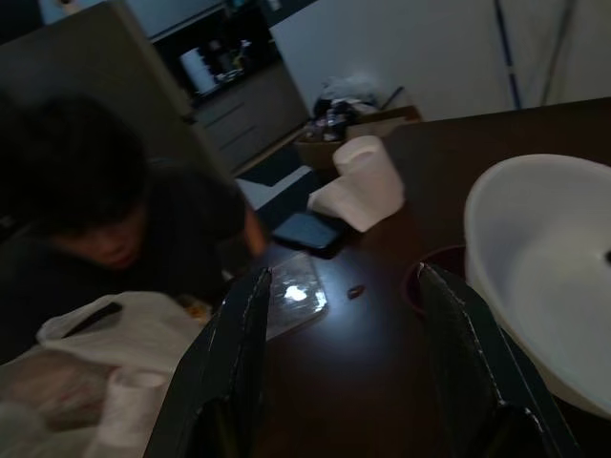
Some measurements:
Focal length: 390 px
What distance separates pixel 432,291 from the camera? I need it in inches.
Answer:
4.0
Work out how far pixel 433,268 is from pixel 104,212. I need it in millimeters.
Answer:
404
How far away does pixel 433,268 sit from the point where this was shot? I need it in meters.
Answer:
0.111
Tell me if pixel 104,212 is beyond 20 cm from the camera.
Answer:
yes
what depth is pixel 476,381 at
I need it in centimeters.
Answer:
7.5
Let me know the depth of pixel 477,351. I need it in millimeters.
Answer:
75
